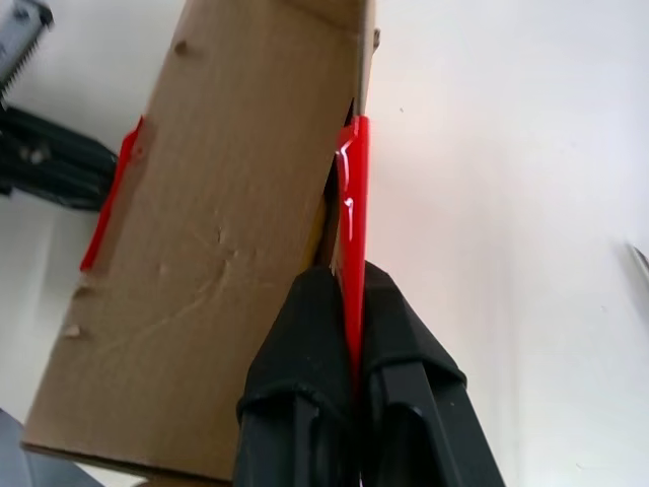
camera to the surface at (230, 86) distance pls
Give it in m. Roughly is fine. roughly 0.12m
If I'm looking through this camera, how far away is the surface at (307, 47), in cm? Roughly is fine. roughly 13cm
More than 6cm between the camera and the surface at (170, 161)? yes
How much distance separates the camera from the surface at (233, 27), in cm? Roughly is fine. roughly 13cm
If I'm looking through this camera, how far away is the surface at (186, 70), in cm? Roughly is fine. roughly 12cm
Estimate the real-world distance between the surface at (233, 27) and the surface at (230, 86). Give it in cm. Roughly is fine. roughly 2cm
